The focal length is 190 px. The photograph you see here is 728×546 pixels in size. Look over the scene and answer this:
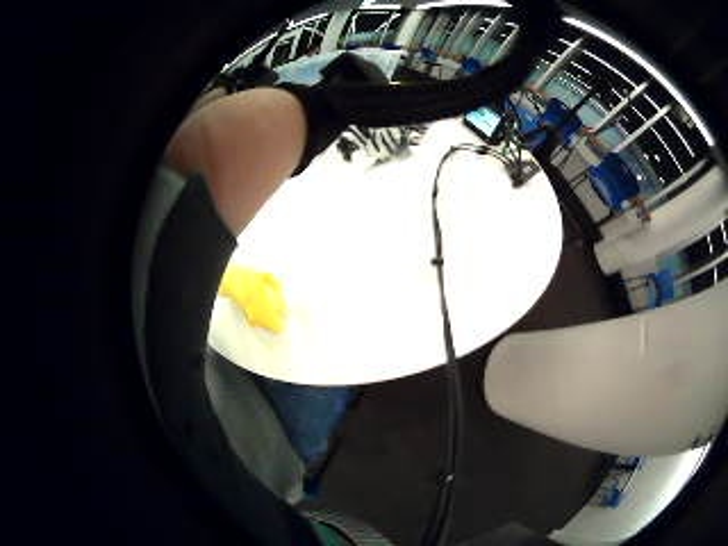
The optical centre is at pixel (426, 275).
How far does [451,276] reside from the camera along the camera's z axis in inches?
8.76

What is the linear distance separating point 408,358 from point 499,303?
0.132 metres

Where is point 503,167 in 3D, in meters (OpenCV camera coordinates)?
(0.184, -0.258, 0.372)

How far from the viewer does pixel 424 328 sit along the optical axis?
0.611ft

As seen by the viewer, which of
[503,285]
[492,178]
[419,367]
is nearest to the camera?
[419,367]

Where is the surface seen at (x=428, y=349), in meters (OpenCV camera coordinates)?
(0.002, 0.075, 0.180)

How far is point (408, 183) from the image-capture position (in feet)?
0.830

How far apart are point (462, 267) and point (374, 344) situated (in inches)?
5.44

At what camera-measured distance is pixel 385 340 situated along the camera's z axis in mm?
172

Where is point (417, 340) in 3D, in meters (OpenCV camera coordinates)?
(-0.009, 0.065, 0.180)

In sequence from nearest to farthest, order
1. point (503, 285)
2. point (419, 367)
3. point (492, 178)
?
1. point (419, 367)
2. point (503, 285)
3. point (492, 178)

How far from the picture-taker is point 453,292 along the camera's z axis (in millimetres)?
216

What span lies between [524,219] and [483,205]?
9.7 centimetres

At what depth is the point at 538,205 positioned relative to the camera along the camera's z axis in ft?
1.169

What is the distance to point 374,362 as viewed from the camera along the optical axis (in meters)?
0.161

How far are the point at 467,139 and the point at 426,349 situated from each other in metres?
0.461

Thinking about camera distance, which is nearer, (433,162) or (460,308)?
(460,308)

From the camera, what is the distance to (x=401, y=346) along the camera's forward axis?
17.3 centimetres

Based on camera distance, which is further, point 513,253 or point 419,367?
point 513,253

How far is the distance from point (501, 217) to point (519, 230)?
0.042 metres

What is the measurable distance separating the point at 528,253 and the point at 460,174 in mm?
185

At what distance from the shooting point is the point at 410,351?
174 millimetres
